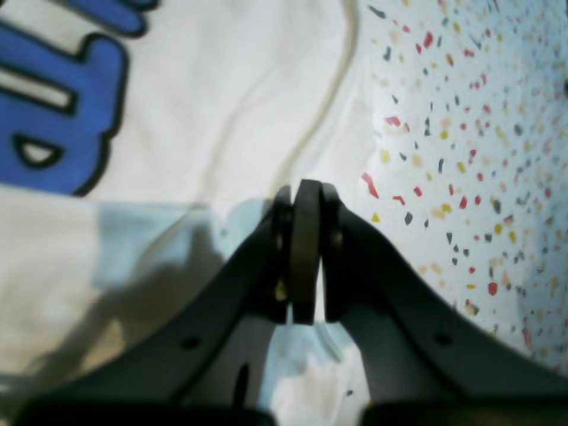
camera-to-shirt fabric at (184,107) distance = 171mm
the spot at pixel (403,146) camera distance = 246mm
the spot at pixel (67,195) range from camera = 142mm
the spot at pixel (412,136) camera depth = 252mm
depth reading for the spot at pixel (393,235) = 229mm
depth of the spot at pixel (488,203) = 291mm
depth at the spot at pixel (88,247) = 145mm
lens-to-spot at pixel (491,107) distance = 316mm
